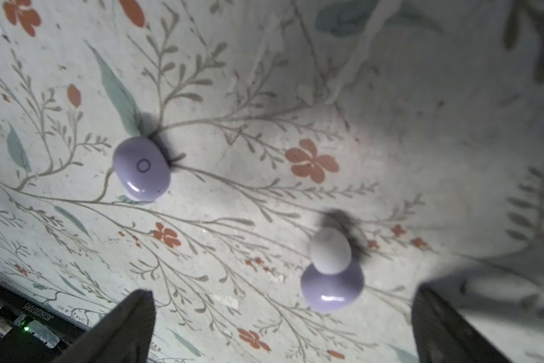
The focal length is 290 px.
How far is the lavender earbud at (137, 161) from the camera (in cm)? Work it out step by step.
True size ≈ 2.0 cm
Edge pixels: (124, 141), (159, 195)
Apparent size = √((159 - 124)² + (195 - 141)²) = 64 px
Depth = focal length × true size / apparent size = 290 × 2.0 / 64 = 9.1 cm
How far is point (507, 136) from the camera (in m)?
0.062
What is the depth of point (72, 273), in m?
0.214
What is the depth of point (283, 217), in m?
0.100
